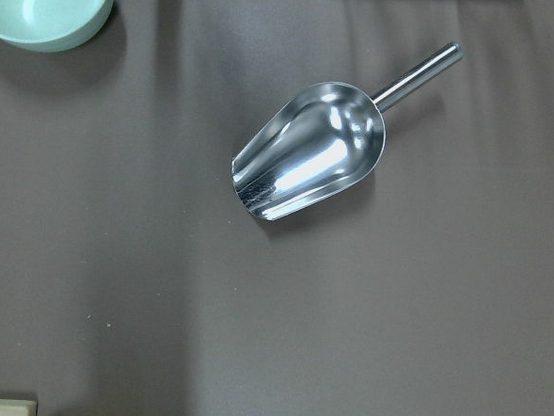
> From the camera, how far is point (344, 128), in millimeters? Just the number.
400
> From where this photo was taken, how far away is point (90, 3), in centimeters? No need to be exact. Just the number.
43
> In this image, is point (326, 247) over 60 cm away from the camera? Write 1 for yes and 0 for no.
0
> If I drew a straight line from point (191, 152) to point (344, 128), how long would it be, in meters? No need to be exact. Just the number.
0.15
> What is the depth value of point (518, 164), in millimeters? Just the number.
431
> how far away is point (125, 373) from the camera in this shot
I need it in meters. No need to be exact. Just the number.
0.38
